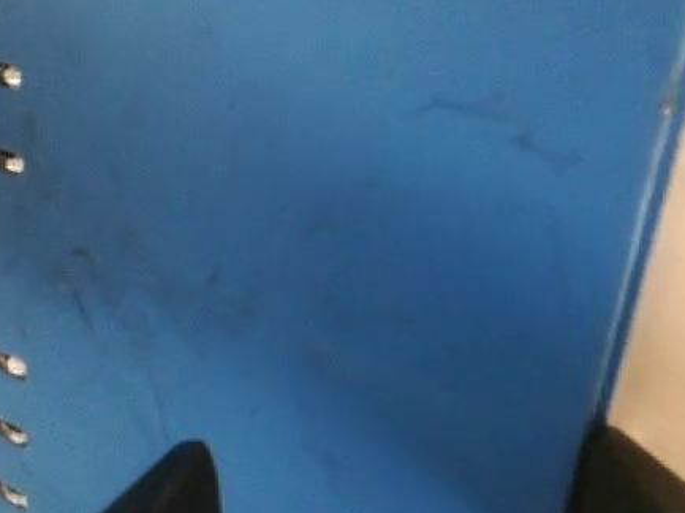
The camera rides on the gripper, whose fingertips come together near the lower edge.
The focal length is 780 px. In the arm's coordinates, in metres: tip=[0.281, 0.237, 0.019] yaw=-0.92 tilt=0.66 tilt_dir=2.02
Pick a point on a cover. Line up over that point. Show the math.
Cover: at (329, 222)
Going straight down, the gripper lands at: (426, 484)
Offset right in the image ~ -0.017 m
Offset up in the image ~ 0.041 m
Image right, in the arm's axes = (cos(yaw), sin(yaw)) = (cos(-0.92), sin(-0.92)) = (0.606, -0.796)
Image up, in the arm's axes = (-sin(yaw), cos(yaw)) = (0.796, 0.606)
Move = offset right * image right + offset up * image up = -0.017 * (0.606, -0.796) + 0.041 * (0.796, 0.606) = (0.022, 0.038) m
Target = tip + move = (0.281, 0.237) + (0.022, 0.038) = (0.303, 0.275) m
Length of the move = sqrt(0.022**2 + 0.038**2) = 0.044 m
Lined up to begin with (within 0.02 m)? 0.044 >= 0.02, so no
